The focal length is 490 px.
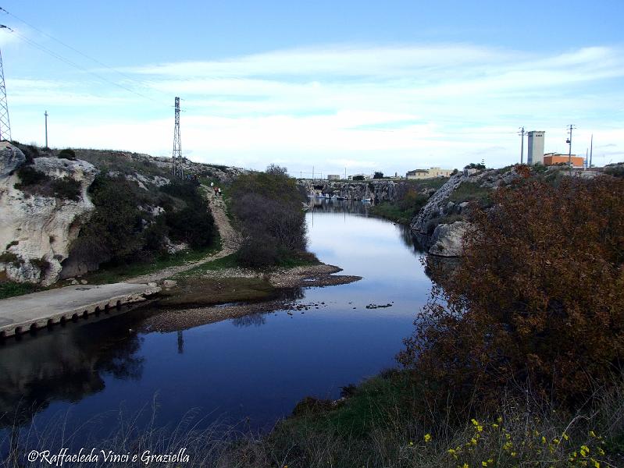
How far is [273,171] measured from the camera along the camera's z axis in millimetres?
58344

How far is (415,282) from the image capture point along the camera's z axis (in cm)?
3162

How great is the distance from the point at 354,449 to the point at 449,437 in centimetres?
152

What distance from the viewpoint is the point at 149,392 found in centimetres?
1492

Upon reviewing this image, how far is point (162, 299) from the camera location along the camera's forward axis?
26.0m

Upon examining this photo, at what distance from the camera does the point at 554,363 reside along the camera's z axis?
825 centimetres

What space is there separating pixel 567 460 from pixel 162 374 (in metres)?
13.7

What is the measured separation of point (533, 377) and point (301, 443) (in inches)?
166

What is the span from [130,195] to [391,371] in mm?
23547

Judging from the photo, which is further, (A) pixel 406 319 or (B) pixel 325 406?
(A) pixel 406 319

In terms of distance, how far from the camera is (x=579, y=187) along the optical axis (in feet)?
37.2

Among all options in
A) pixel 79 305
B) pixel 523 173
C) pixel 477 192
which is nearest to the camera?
pixel 523 173

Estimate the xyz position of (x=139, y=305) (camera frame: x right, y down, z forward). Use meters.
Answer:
(-8.82, 3.65, 25.02)

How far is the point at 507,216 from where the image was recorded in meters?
10.6

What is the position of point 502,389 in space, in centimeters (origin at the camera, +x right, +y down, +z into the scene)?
(333, 272, 855)

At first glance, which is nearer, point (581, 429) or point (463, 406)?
point (581, 429)

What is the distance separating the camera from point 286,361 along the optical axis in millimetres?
17562

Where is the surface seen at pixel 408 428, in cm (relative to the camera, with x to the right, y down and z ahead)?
(169, 343, 861)

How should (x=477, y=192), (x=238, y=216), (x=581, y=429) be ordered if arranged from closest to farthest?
(x=581, y=429) → (x=238, y=216) → (x=477, y=192)

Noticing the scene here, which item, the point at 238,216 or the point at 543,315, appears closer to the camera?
the point at 543,315

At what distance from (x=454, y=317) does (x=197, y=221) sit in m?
29.3

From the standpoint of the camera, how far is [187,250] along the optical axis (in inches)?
1399

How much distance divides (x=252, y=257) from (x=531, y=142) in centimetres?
5422
